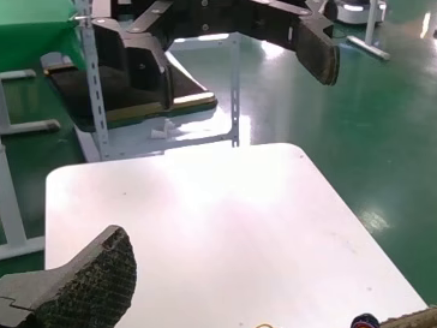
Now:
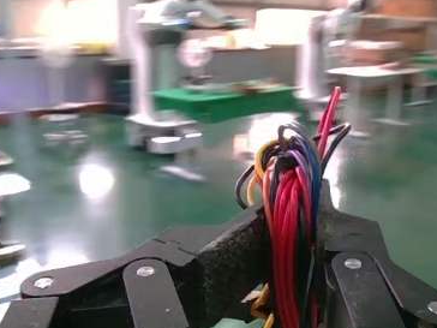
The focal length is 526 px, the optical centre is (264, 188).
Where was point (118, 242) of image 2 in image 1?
[291, 106]
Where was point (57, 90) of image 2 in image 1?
out of view
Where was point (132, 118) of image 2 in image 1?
out of view
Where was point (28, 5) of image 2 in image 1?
out of view
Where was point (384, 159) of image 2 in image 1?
out of view
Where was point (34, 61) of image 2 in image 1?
out of view
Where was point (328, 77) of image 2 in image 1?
out of view
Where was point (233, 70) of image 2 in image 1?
out of view
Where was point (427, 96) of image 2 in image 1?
out of view
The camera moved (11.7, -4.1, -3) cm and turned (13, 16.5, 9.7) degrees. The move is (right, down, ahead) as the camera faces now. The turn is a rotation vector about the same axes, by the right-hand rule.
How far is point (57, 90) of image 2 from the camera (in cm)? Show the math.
Same point in image 1: out of view, so can't triangulate
Depth ≈ 520.1 cm
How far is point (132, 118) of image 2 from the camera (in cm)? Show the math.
Same point in image 1: out of view, so can't triangulate
Depth ≈ 445.2 cm
